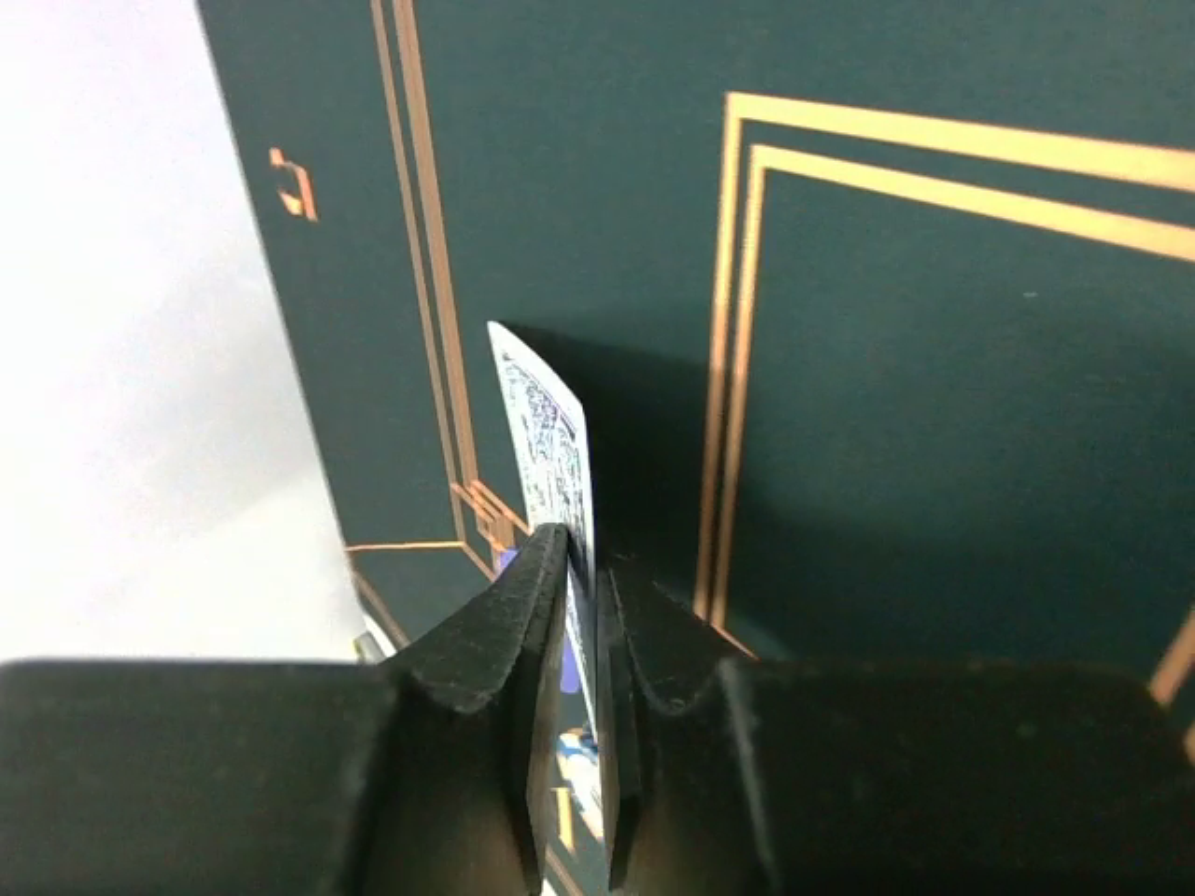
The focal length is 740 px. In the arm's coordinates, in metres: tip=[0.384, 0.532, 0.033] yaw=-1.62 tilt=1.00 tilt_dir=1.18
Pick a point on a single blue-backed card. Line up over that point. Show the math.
Single blue-backed card: pixel (546, 434)
Where the gripper would land: (579, 537)
Error right in the image ≈ -0.021 m
Error up in the image ≈ 0.012 m
Image right, in the arm's axes = (cos(yaw), sin(yaw)) = (cos(-1.62), sin(-1.62)) = (-0.049, -0.999)
Image up, in the arm's axes = (-sin(yaw), cos(yaw)) = (0.999, -0.049)
Move = error right × image right + error up × image up = -0.021 × (-0.049, -0.999) + 0.012 × (0.999, -0.049) = (0.013, 0.020) m
Goal = tip + move = (0.384, 0.532) + (0.013, 0.020) = (0.397, 0.552) m
Distance to move = √(0.013² + 0.020²) = 0.024 m
Already lined up (within 0.02 m)? 0.024 ≥ 0.02, so no
